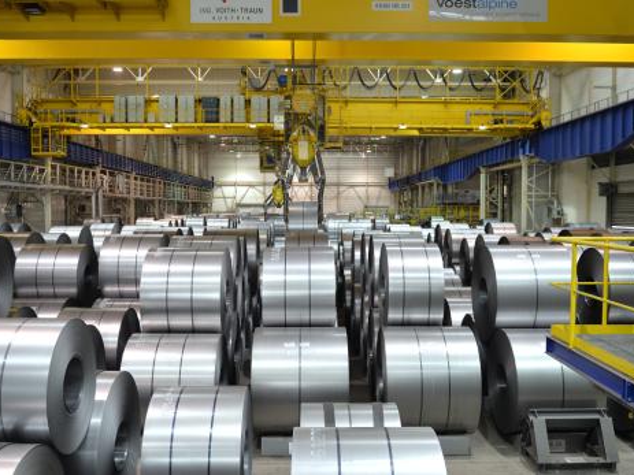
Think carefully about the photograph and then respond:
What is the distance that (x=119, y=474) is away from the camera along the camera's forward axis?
14.7ft

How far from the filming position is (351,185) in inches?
1875

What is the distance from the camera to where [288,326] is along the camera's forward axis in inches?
257

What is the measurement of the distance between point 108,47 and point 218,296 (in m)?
5.70

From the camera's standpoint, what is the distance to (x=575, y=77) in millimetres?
20667

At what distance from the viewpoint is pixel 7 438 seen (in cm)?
341

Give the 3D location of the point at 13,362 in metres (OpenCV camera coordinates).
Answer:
(-1.79, 0.73, 3.42)

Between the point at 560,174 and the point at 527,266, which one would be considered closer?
the point at 527,266

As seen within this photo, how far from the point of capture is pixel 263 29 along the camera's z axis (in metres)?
7.47

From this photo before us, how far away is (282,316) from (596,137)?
483 inches

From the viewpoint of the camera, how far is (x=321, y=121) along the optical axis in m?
11.9

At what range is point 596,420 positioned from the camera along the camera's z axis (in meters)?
5.39

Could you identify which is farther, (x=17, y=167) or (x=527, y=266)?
(x=17, y=167)

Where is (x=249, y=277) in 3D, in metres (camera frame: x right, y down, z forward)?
(-1.13, 0.67, 9.82)

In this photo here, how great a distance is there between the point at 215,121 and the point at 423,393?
14540mm

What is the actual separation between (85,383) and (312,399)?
81.9 inches

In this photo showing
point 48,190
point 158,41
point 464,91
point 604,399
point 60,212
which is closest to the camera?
point 604,399

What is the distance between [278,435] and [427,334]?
173 cm

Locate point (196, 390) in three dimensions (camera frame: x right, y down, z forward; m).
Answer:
(-0.88, 1.12, 4.25)

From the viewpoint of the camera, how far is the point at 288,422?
5418 mm

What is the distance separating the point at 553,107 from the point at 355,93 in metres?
10.9

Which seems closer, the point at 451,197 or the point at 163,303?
the point at 163,303

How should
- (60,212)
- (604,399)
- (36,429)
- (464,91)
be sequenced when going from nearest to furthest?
(36,429) < (604,399) < (60,212) < (464,91)
